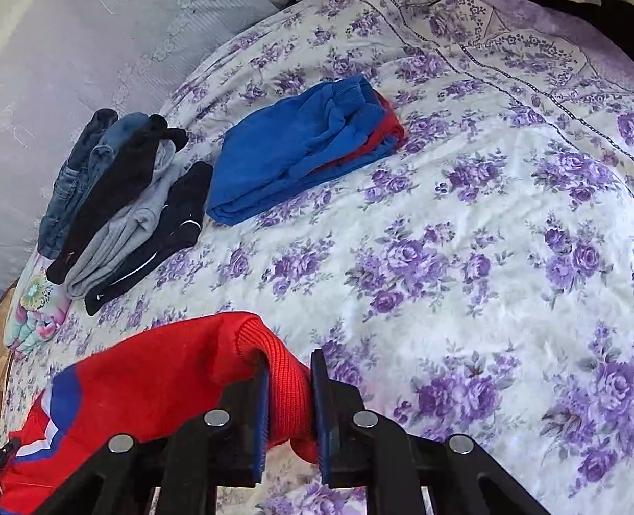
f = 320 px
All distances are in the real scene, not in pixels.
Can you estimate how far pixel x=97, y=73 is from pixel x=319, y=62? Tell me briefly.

The distance separating pixel x=319, y=62 and pixel x=97, y=73 is roughly 51.3 cm.

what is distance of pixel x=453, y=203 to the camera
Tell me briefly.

Measured from the camera, pixel x=453, y=203 is 21.4 cm away.

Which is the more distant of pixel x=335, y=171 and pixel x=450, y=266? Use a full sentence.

Checking pixel x=335, y=171 against pixel x=450, y=266, the farther from the camera turns out to be pixel x=335, y=171.

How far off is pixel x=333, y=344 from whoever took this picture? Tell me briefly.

Pixel x=333, y=344 sits 19.4 cm from the camera.

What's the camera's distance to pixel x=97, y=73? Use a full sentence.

In this image, the depth of pixel x=97, y=73 is roughly 49.0 cm.

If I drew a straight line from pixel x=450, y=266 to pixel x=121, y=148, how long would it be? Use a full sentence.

In the real scene, pixel x=450, y=266 and pixel x=121, y=148 are separated by 38.4 cm, point to point.

